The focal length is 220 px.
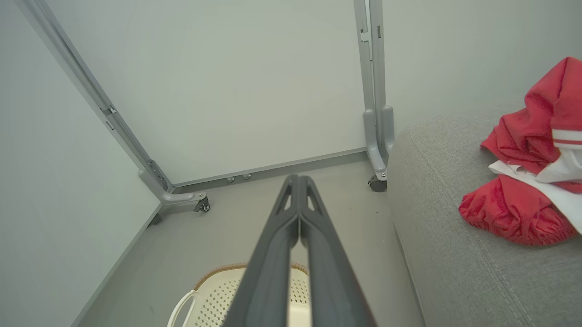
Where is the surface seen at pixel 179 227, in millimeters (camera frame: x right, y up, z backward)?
(-474, -278, -940)

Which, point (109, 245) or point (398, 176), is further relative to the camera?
point (109, 245)

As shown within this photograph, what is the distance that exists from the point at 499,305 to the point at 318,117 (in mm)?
726

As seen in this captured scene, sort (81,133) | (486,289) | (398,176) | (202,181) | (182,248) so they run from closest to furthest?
(486,289) < (398,176) < (81,133) < (182,248) < (202,181)

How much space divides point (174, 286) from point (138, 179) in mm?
443

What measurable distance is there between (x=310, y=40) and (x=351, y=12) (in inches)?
5.64

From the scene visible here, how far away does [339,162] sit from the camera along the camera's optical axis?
0.983m

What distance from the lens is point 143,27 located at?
708mm

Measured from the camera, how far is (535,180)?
0.732 feet

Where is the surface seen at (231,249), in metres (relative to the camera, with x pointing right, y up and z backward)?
(-0.204, -0.303, -0.767)

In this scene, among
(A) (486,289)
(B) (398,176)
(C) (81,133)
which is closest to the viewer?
(A) (486,289)

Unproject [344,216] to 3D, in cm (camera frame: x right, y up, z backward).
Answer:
(18.1, -18.4, -74.7)

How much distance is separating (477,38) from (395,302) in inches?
31.52

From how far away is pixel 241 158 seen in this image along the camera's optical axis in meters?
0.980

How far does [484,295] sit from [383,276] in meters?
0.371

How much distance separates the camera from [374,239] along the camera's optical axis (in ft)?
2.124

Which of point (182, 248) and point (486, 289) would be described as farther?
point (182, 248)

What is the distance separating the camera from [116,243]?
75.0cm

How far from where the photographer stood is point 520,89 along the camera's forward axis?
72.8cm

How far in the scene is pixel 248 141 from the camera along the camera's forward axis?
0.930 meters

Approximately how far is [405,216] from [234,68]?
69.5 centimetres

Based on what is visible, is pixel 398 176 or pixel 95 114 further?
pixel 95 114

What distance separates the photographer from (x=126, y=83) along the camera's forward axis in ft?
2.681
